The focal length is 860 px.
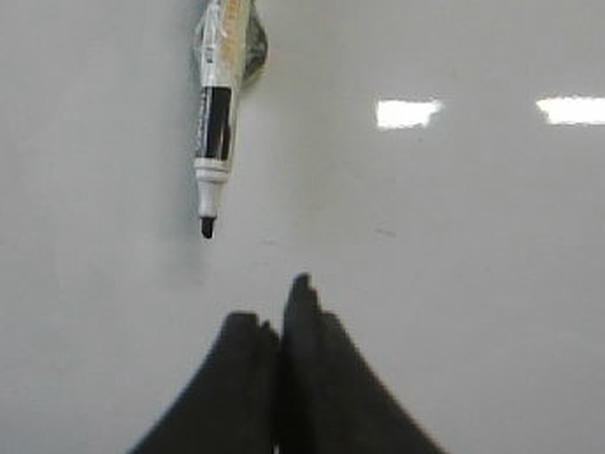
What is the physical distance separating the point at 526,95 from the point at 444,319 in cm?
9.7

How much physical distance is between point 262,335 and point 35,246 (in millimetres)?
261

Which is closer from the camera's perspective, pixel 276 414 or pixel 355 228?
pixel 276 414

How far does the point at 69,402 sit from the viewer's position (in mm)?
356

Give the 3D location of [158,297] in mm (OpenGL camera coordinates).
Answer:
(-59, -29, -355)

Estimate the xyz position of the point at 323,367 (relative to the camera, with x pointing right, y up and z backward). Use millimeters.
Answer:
(3, -17, -104)

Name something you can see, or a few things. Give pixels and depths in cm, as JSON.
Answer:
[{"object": "black-and-white marker pen", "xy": [220, 60], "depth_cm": 32.9}]

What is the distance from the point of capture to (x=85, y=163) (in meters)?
0.355

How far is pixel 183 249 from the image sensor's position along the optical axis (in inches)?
13.97

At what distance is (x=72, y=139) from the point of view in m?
0.355

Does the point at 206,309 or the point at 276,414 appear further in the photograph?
the point at 206,309

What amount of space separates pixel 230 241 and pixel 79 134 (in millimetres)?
77

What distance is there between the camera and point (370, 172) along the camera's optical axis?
1.158ft

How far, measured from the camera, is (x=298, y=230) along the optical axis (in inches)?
13.93

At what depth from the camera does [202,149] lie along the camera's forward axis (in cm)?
32.8

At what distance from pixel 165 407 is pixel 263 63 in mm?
147

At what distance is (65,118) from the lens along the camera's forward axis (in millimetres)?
355
